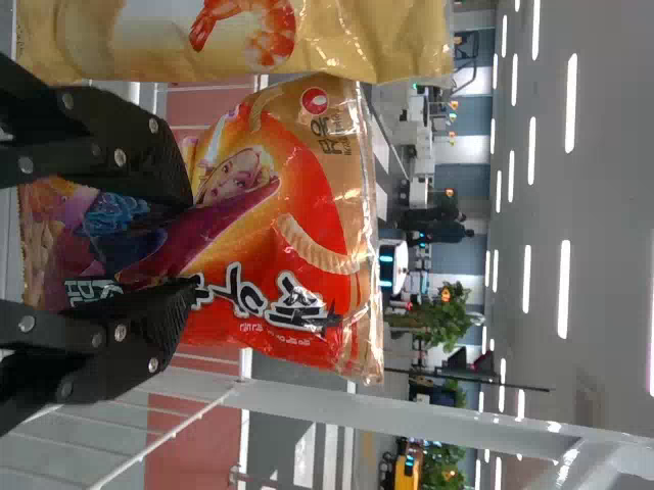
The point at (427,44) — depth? 18.6 cm
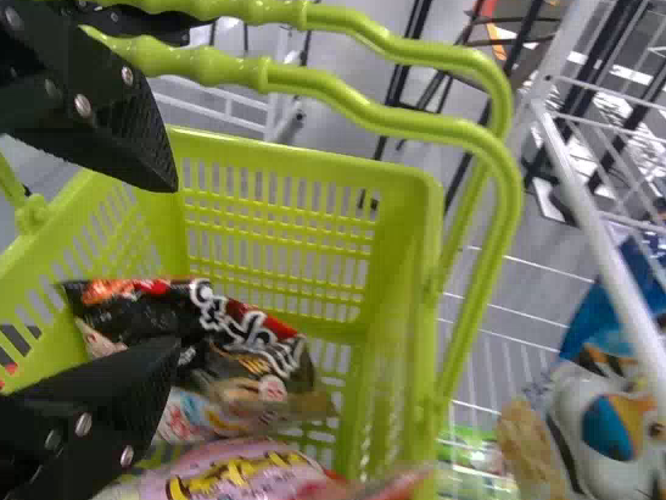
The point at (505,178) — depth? 15.9 cm
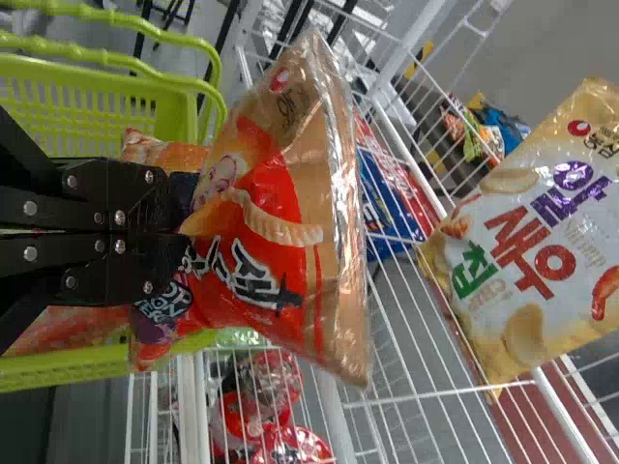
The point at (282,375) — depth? 59.9 cm
